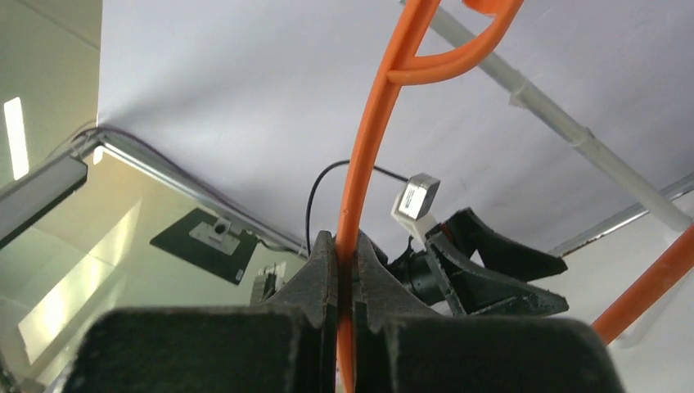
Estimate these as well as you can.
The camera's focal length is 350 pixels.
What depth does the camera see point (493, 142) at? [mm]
The camera is 624 mm from point (493, 142).
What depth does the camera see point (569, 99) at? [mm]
The camera is 547 mm from point (569, 99).
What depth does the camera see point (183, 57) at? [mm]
The camera is 645 mm from point (183, 57).
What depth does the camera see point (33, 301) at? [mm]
The camera is 2067 mm from point (33, 301).
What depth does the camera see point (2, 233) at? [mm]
The camera is 587 mm from point (2, 233).
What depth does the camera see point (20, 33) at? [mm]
The camera is 904 mm from point (20, 33).
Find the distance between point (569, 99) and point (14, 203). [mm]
approx 964 mm
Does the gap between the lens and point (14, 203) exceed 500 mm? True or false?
True
